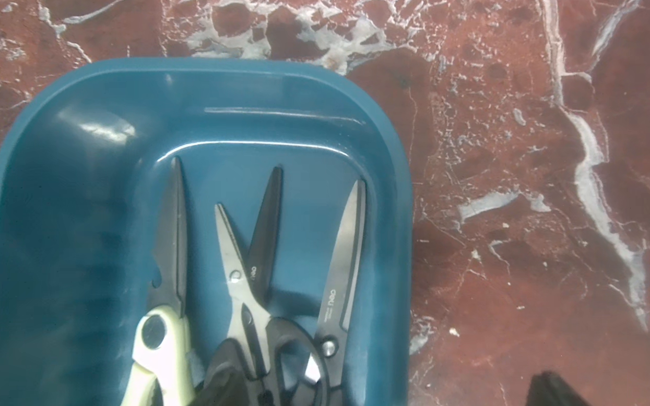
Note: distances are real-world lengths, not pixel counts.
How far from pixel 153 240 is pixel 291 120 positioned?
0.328ft

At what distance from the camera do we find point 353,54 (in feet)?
0.670

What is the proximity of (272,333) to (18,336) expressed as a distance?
100mm

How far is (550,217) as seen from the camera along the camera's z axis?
17.4 cm

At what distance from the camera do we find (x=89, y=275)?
0.649ft

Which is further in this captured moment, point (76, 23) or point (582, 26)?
point (76, 23)

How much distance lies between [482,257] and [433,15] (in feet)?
0.436

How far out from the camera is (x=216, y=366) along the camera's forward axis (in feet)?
0.603

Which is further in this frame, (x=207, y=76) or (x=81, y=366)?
(x=81, y=366)

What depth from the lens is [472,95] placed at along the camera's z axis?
0.188 metres

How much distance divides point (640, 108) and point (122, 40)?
12.05 inches

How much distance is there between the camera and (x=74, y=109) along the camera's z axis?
16.9 cm

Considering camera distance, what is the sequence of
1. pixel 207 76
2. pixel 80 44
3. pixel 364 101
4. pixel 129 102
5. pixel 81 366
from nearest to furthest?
pixel 364 101 < pixel 207 76 < pixel 129 102 < pixel 81 366 < pixel 80 44

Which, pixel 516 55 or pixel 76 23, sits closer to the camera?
pixel 516 55

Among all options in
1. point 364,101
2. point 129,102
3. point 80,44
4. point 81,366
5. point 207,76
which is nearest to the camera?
point 364,101

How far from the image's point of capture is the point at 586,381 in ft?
0.541

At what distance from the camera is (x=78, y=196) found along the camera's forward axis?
0.189 m

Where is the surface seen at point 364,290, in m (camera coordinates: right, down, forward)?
(0.023, 0.044, 0.191)

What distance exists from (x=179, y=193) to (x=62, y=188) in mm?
49

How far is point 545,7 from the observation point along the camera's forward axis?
182 mm

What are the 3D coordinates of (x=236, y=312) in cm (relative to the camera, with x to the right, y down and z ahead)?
(-4.2, 5.2, 19.2)

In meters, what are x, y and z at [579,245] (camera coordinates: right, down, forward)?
(0.137, 0.021, 0.170)

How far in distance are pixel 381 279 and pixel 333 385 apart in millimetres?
53
